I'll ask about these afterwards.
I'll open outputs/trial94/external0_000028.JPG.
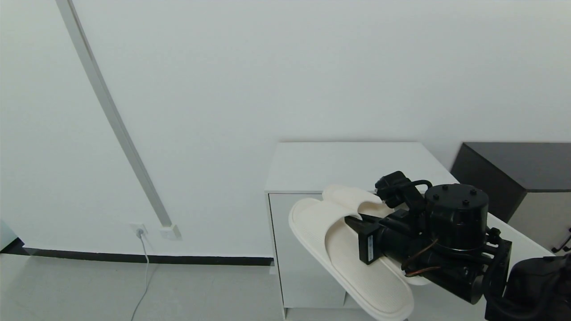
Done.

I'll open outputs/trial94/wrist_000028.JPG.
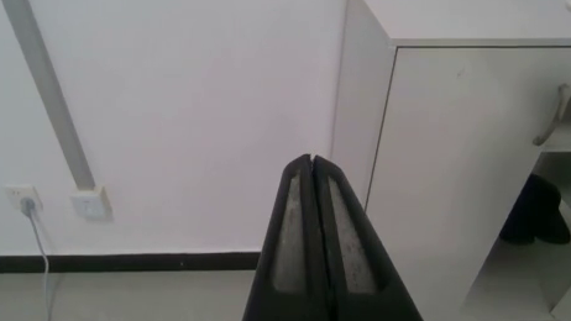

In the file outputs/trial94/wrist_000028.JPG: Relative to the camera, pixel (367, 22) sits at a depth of 25.4 inches.
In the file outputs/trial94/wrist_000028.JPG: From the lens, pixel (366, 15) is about 25.7 inches away.
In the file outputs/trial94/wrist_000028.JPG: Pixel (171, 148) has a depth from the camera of 38.9 inches.
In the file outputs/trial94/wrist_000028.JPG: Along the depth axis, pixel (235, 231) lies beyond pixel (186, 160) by 6.7 inches.
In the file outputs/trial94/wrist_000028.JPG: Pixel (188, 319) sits 44.5 inches from the camera.
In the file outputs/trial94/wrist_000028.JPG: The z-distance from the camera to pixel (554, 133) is 30.5 inches.
